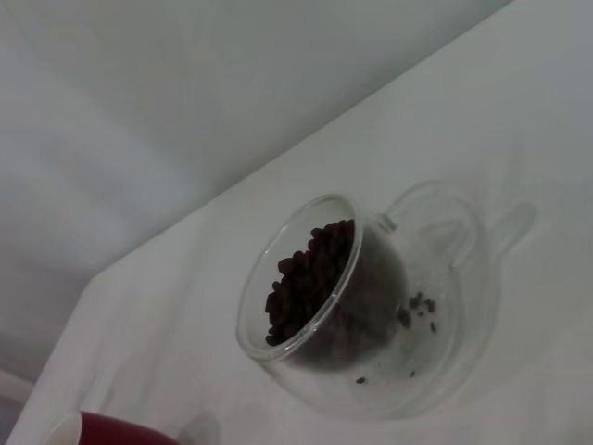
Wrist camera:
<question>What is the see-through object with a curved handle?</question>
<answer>A glass cup</answer>
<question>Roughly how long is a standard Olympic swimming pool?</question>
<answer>50 metres</answer>
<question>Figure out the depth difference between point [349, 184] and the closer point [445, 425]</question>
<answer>About 6.9 inches</answer>
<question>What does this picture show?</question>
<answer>A clear glass cup full of dark brown beans sits on a clear saucer on a white surface, with part of a red object at the bottom edge.</answer>
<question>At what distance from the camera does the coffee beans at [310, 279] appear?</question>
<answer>About 10.2 inches</answer>
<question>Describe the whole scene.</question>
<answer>The view is tilted and a little blurry, showing a white surface against a pale wall. A see-through cup holding dark beans rests on a clear saucer, with a few dark bits scattered on it. Part of a red object with a whitish end pokes in at the bottom left.</answer>
